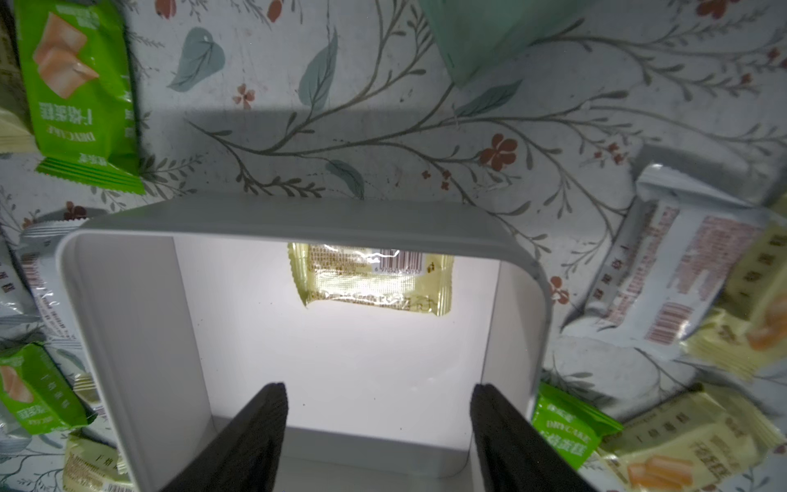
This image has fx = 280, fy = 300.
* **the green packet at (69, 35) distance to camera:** 12.6 centimetres
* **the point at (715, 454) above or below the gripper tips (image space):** below
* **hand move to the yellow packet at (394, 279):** 0.6 centimetres right, then 1.1 centimetres up, then 5.2 centimetres forward
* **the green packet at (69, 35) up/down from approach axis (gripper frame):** 11.0 centimetres up
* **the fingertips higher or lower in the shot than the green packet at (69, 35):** lower
